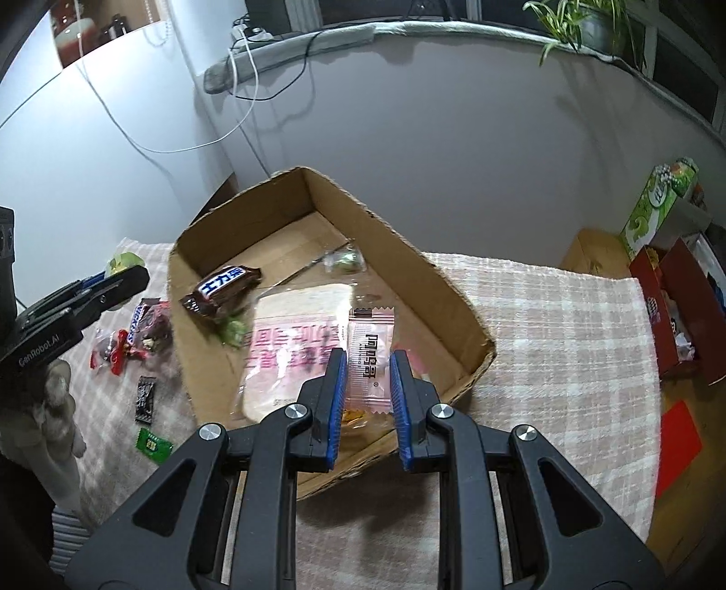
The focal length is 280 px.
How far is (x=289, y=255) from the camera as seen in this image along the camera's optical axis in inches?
10.74

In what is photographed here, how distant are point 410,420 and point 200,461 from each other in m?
0.06

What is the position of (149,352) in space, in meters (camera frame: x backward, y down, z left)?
(-0.211, 0.065, 0.213)

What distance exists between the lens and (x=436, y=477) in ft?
0.49

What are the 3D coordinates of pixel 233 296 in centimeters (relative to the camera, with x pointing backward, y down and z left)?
(-23.3, 0.9, 11.9)

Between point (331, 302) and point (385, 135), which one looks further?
point (385, 135)

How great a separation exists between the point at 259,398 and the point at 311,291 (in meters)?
0.09

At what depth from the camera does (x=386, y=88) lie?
0.44 metres

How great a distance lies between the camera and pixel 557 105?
35.6 centimetres

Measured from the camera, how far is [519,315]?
208 millimetres

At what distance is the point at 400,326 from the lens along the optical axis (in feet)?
0.70

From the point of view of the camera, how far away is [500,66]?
34.2 cm

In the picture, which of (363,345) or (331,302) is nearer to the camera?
(363,345)

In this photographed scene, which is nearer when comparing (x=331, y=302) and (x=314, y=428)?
(x=314, y=428)

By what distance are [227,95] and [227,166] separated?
0.22 meters

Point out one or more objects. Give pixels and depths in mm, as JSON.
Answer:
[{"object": "cardboard box", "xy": [458, 295], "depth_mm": 157}, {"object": "pink sachet", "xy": [370, 359], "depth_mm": 123}]

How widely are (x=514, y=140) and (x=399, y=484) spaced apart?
1.960 ft

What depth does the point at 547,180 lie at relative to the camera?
49.8cm
